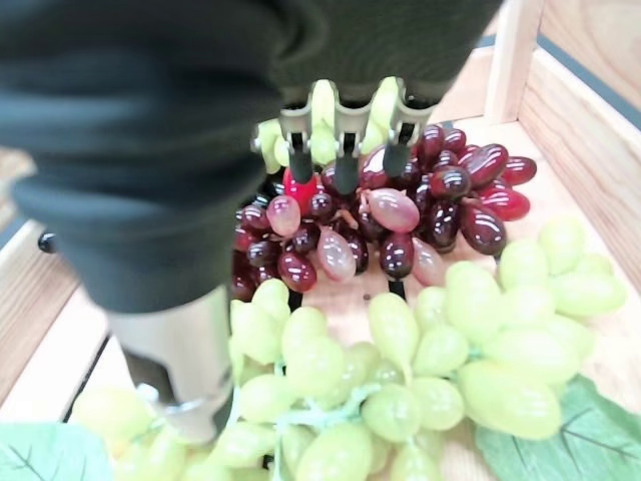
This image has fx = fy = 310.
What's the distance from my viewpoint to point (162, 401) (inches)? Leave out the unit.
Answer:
2.9
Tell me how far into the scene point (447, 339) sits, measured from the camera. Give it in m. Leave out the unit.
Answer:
0.142
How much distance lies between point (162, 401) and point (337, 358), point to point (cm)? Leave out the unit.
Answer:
7.6
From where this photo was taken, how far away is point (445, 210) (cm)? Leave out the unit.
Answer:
22.5
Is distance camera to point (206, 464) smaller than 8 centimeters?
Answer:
No
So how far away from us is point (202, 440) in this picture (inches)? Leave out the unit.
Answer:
3.3
